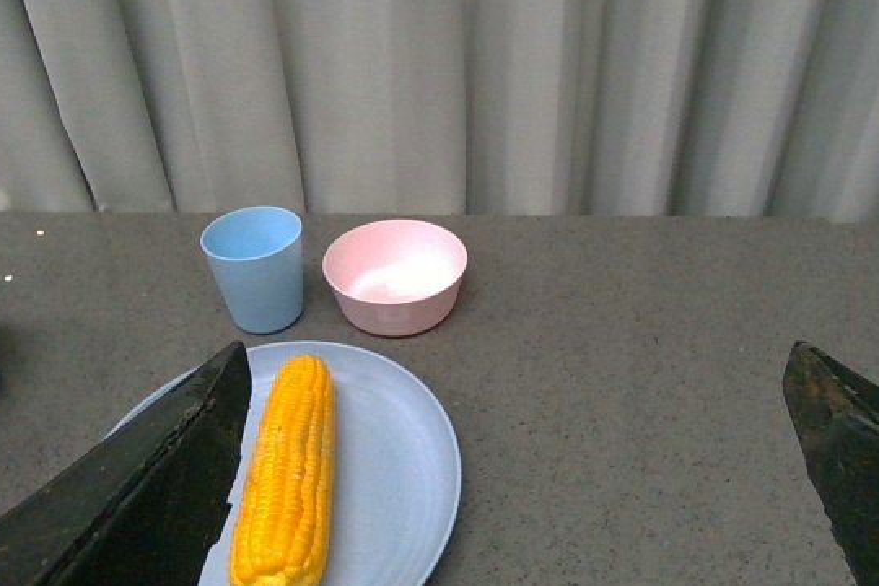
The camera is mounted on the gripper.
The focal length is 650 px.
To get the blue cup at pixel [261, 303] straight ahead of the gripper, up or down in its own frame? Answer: Down
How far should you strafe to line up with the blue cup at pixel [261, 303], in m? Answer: Left: 0.158 metres
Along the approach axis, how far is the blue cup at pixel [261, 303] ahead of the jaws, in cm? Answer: About 32.7 centimetres
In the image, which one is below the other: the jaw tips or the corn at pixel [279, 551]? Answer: The corn at pixel [279, 551]
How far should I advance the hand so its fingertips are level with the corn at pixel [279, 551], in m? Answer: About 0.112 metres
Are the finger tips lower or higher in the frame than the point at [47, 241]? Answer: Lower
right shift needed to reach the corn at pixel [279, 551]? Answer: No
